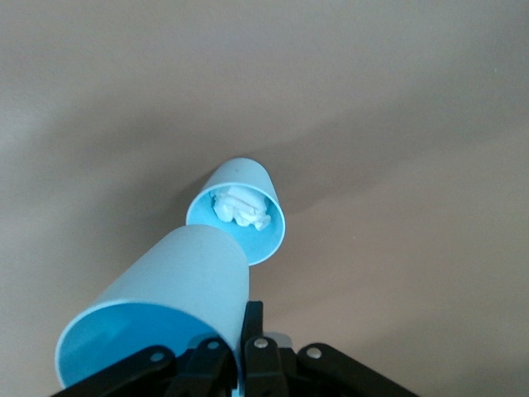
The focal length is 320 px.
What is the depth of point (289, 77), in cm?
27.2
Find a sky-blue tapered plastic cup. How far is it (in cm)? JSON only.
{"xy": [184, 294], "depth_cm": 12.8}
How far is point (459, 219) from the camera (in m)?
0.34
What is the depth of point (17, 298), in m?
0.38
